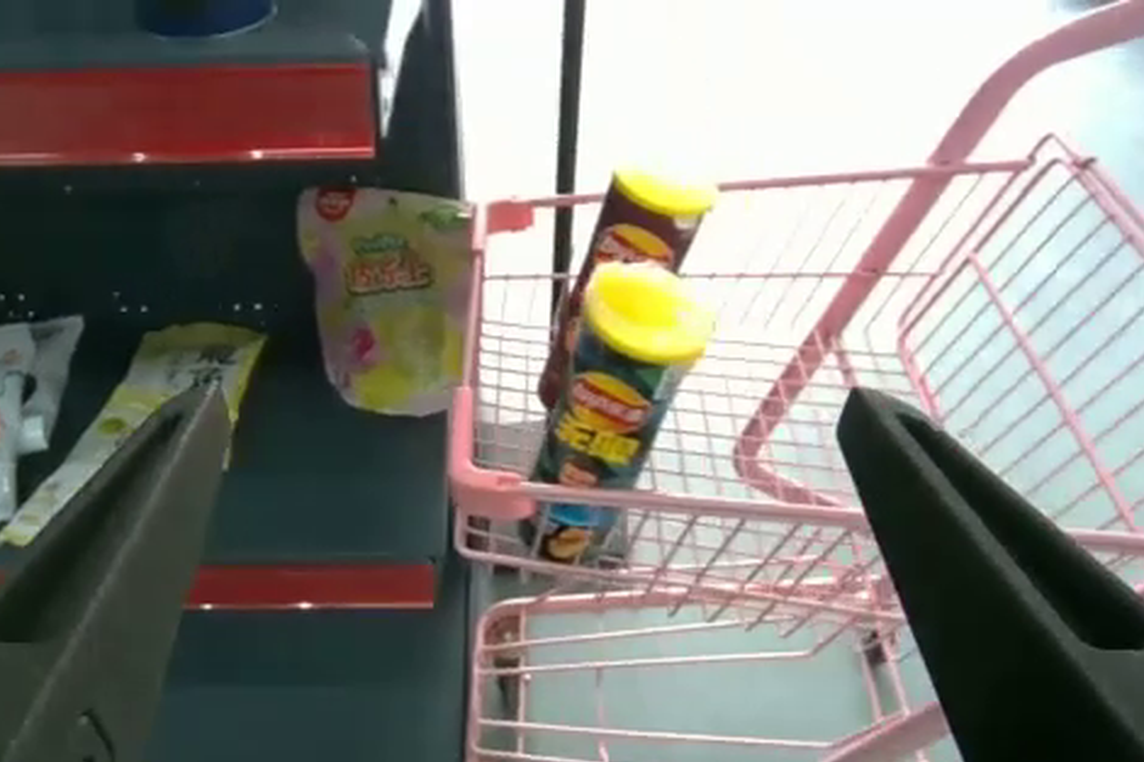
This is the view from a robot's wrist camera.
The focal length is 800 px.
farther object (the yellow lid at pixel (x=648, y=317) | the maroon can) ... maroon can
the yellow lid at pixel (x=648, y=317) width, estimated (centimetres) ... 6.5
